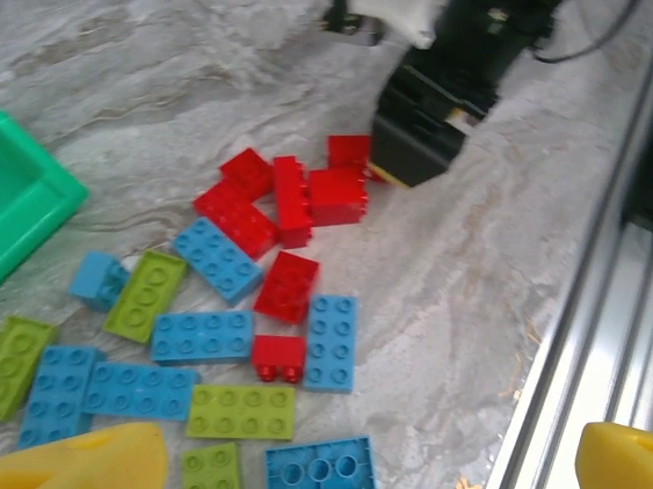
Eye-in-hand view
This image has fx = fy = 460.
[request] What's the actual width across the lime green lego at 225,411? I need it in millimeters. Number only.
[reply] 31
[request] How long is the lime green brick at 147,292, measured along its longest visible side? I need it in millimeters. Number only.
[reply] 65
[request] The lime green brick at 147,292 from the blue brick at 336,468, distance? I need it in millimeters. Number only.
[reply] 178
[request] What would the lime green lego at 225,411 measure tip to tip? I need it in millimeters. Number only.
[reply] 64
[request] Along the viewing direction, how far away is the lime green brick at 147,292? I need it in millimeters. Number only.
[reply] 319
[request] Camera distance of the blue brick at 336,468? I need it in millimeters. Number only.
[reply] 268
